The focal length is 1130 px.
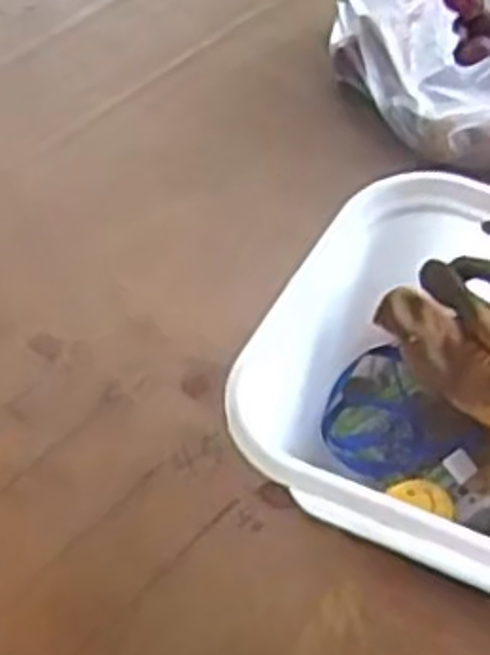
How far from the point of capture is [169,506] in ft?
2.197

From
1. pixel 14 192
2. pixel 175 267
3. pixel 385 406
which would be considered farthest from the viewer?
pixel 14 192

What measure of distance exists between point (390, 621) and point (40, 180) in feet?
1.413

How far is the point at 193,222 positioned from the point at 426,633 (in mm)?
335

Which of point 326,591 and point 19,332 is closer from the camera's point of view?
point 326,591

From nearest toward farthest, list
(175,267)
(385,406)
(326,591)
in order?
(326,591) < (385,406) < (175,267)

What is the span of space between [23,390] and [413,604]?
275 millimetres

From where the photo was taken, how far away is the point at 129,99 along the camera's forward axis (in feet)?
2.991

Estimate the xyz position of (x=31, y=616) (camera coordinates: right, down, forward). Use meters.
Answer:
(-0.113, 0.153, 0.633)

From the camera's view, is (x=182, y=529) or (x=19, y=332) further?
(x=19, y=332)

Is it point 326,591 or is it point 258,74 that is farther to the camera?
point 258,74

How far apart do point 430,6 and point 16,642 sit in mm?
536

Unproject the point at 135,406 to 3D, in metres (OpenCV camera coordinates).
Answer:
(-0.067, 0.048, 0.716)

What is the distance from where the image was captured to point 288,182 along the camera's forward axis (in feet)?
2.657

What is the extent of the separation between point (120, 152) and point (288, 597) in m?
0.389

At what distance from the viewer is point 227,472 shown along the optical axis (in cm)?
68.1

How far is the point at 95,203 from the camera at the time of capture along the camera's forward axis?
0.838 meters

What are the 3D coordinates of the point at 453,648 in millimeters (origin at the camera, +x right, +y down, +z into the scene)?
(111, 170, 607)

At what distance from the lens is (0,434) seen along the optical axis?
70.9 cm

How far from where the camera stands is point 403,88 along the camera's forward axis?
2.678 ft

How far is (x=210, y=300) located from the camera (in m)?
0.753

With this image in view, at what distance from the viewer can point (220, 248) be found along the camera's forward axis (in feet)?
2.568

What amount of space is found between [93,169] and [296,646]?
40.5 centimetres
